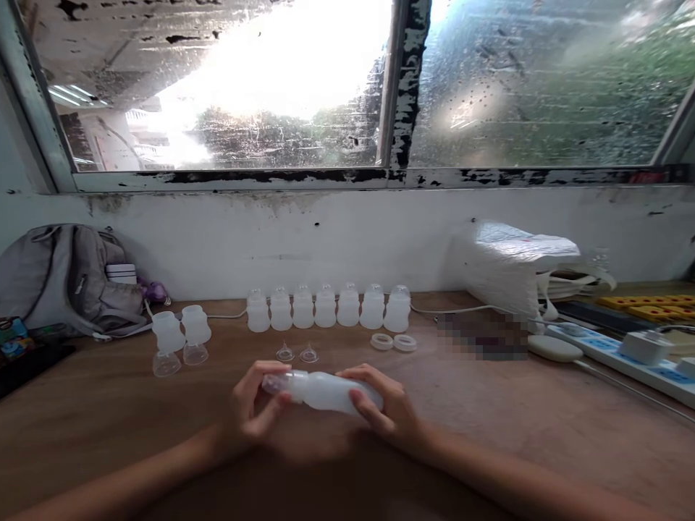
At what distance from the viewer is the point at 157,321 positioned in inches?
14.95

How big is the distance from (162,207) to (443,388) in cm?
78.9

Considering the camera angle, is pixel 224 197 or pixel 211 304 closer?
pixel 224 197

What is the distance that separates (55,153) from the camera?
0.420m

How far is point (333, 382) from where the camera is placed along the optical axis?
0.922ft

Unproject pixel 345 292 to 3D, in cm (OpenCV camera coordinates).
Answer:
(-1.0, 9.6, 53.8)

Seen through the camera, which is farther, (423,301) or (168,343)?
(423,301)

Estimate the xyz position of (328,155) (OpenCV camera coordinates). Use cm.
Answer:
(-5.7, -38.2, 63.9)

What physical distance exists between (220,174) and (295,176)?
0.670 ft

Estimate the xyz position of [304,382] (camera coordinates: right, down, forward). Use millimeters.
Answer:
(-53, 197, 274)

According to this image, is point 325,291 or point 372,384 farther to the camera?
point 325,291

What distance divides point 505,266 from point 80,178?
3.553 ft

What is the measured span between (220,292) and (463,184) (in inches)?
34.41

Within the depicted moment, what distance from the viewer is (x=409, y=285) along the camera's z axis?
2.643ft

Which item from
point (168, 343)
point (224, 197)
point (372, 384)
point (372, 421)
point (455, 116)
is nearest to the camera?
point (372, 421)

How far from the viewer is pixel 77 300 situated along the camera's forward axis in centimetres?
41.4

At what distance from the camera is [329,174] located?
2.126 feet

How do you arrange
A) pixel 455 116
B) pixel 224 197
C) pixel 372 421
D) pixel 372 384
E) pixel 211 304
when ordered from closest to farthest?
1. pixel 372 421
2. pixel 372 384
3. pixel 224 197
4. pixel 211 304
5. pixel 455 116

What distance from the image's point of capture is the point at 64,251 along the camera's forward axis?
404 millimetres

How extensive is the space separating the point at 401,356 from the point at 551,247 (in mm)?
405

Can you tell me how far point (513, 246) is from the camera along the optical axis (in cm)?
59.9

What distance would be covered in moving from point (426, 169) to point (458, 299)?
531 millimetres

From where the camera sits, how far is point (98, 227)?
483mm
